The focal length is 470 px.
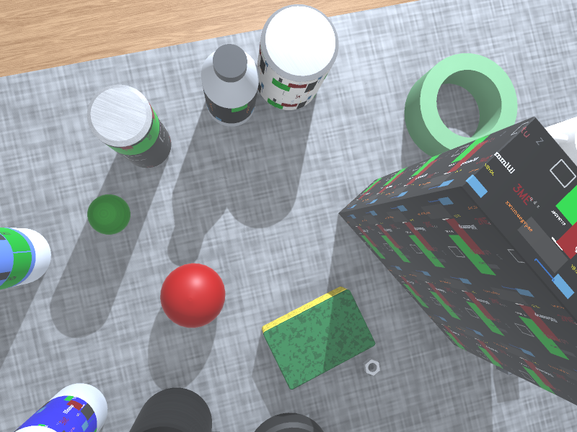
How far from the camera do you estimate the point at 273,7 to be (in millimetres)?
1422

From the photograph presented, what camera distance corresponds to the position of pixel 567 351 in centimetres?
29.7

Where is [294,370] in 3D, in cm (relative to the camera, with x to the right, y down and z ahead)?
(0.6, 16.3, 50.0)

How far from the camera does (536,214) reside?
0.258 meters

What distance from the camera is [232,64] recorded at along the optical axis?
1.354 ft

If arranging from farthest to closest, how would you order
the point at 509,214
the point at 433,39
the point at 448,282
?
the point at 433,39, the point at 448,282, the point at 509,214

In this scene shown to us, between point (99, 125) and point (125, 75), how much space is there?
16.0 centimetres

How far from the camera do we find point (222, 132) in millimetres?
539

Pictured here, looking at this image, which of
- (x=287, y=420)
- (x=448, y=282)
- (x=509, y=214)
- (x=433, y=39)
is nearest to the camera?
(x=509, y=214)

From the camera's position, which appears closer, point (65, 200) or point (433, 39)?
point (65, 200)

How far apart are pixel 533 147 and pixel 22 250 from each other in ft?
1.417

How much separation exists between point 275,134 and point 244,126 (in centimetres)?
3.7

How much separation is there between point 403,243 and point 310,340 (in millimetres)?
158

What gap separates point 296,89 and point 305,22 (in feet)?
0.203

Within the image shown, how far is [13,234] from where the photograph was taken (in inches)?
17.62

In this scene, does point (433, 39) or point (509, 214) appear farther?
point (433, 39)

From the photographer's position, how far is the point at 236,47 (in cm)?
41.4

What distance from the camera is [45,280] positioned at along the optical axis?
51.0 centimetres

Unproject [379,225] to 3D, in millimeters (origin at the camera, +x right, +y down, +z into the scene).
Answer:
(85, 9, 444)

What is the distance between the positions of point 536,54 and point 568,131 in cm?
13.3

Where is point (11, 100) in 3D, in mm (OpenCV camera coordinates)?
(-300, -126, 514)

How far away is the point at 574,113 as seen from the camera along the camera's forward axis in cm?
59.0

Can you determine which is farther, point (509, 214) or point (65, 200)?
point (65, 200)
